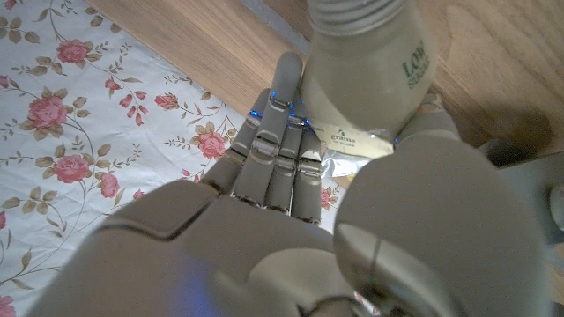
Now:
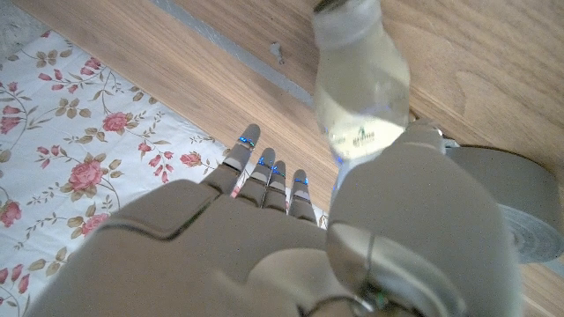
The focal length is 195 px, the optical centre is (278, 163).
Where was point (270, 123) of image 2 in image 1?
[249, 62]
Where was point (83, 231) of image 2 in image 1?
[55, 171]
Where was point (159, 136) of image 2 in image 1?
[127, 73]
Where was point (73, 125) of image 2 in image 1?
[20, 52]
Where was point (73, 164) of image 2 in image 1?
[29, 99]
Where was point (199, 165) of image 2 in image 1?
[176, 108]
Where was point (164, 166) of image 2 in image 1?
[137, 108]
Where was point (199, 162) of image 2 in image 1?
[176, 105]
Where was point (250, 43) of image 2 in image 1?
out of view
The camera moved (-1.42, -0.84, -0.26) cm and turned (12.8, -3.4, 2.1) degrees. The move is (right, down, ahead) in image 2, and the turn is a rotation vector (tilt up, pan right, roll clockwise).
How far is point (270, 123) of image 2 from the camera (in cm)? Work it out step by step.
Match in image 1: (249, 62)
Lens distortion: small, but non-square pixels can throw off triangulation
Depth by eye: about 31.0 cm
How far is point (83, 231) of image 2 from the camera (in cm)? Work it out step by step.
Match in image 1: (55, 171)
Lens distortion: small
Corrected for the turn = (55, 171) rotated by (-12.8, 3.4, -2.1) degrees = (74, 222)
Parallax in x = 74 - 83 = -9 px, too small to triangulate
Depth by eye: about 34.8 cm
